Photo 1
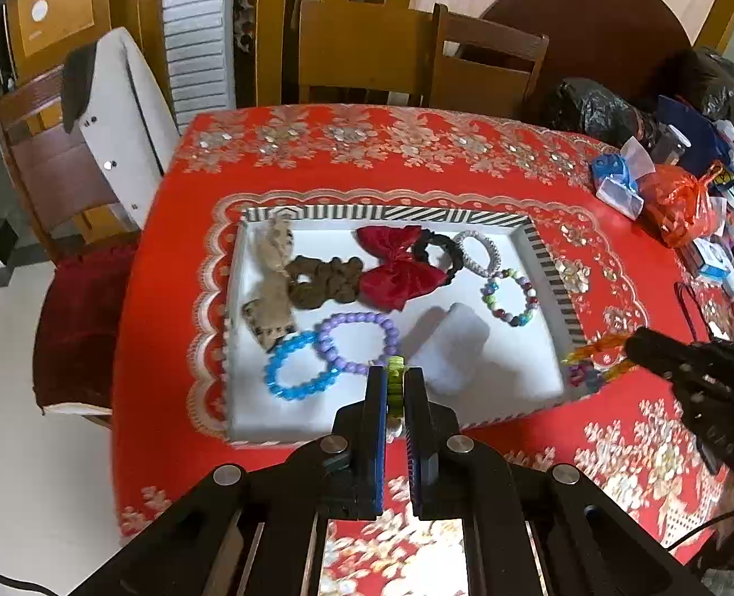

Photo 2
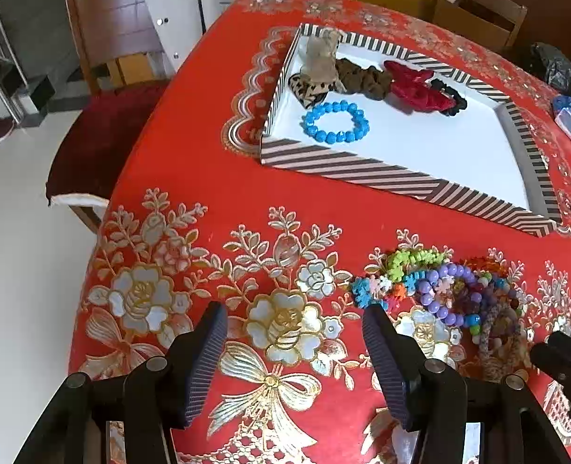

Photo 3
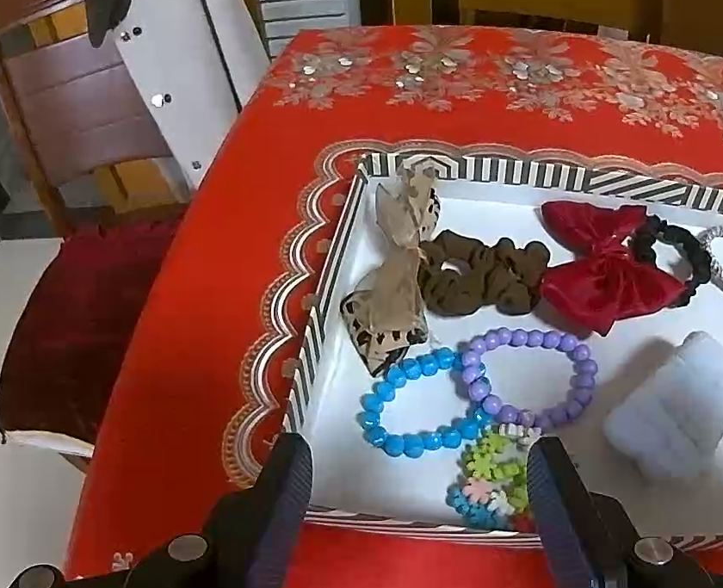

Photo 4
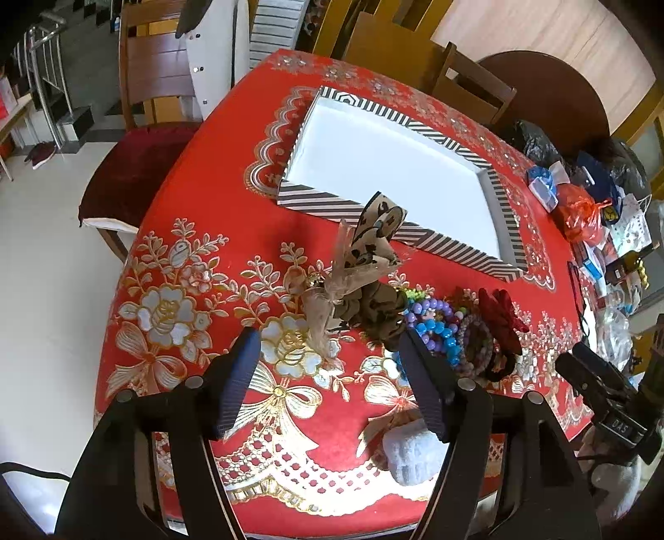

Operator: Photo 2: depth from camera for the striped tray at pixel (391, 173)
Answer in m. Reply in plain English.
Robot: The striped tray at pixel (391, 173) sits about 0.210 m away.
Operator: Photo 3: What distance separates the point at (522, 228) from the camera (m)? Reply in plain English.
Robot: Its depth is about 0.327 m.
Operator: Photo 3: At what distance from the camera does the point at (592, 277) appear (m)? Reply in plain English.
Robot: Looks like 0.274 m.
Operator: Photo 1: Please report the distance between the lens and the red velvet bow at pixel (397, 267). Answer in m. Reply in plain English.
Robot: Roughly 0.328 m.
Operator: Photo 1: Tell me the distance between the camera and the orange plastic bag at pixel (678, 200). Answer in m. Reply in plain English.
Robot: Around 0.415 m.
